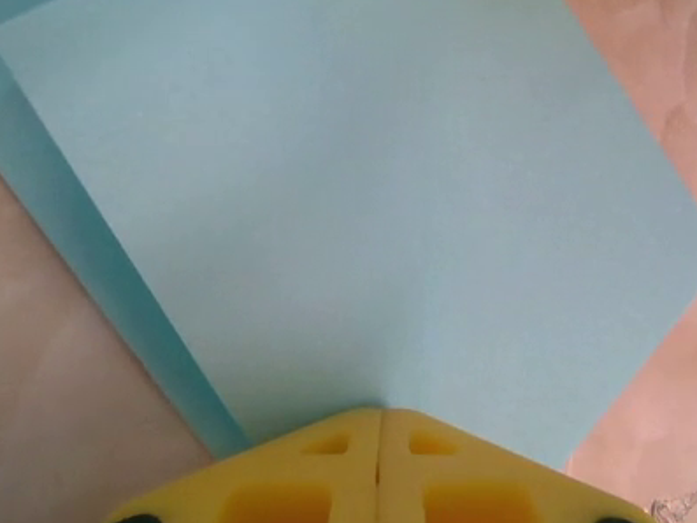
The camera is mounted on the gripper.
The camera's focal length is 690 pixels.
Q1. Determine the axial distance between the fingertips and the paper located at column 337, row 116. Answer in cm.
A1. 2.6 centimeters

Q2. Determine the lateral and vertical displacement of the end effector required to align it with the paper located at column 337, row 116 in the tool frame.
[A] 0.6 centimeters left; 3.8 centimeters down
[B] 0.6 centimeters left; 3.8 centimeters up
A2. B

